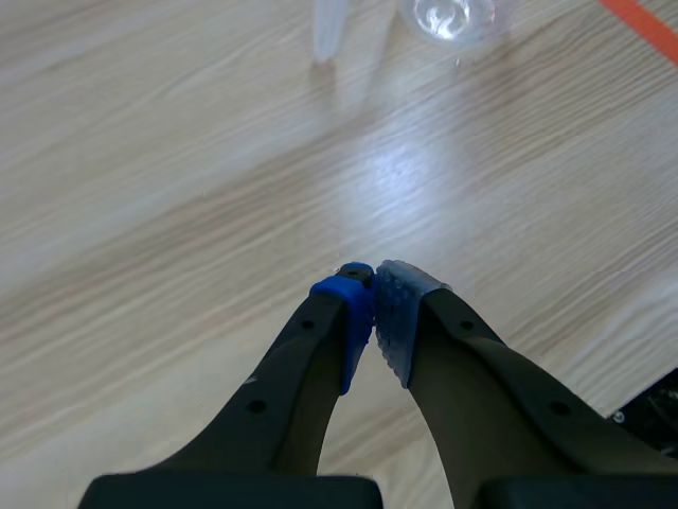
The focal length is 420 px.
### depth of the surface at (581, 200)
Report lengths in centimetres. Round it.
approximately 23 cm

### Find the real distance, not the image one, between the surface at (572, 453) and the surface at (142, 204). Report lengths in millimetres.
approximately 232 mm

